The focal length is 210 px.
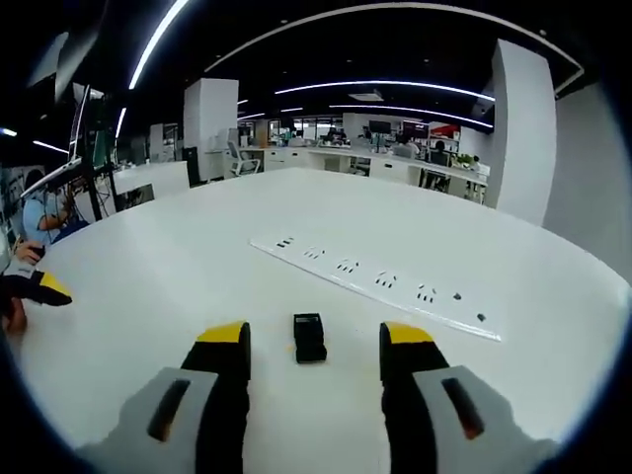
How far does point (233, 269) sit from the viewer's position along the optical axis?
0.664ft

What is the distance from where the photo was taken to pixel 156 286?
0.163 metres

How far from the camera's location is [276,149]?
2659 millimetres

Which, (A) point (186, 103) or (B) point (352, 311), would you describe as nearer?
(B) point (352, 311)

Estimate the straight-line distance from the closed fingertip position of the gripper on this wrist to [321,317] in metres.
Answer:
0.024

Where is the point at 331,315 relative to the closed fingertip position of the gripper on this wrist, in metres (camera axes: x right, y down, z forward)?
(0.001, 0.007, 0.024)

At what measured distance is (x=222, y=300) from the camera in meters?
0.160

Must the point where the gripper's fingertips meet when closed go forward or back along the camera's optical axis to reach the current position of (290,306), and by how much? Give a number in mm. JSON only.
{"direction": "forward", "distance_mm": 32}

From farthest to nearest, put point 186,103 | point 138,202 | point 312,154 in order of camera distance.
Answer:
point 186,103 → point 312,154 → point 138,202

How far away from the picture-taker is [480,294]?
15.7 centimetres

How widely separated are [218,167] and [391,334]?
188.87 inches

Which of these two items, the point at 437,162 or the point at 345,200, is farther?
the point at 437,162

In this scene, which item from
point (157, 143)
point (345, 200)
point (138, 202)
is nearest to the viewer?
point (345, 200)

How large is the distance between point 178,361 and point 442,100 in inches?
236.47

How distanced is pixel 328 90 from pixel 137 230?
201.23 inches

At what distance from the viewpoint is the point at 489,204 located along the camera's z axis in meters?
1.751

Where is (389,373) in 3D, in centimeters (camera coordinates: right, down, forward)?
(3.1, 5.7, 6.7)

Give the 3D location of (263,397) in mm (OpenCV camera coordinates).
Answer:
(-29, 93, 88)

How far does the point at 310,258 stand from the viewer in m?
0.226

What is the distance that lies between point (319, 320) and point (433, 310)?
99 mm

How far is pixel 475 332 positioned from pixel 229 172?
12.317ft

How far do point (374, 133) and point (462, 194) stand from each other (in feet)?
7.386

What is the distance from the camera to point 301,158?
2476 millimetres

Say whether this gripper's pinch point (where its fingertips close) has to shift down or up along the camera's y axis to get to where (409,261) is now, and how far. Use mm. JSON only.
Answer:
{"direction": "up", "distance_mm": 25}

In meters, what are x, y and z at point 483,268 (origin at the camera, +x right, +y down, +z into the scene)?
(0.218, 0.043, 0.199)

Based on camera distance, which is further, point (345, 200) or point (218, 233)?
point (345, 200)

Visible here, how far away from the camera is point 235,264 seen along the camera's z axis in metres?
0.210
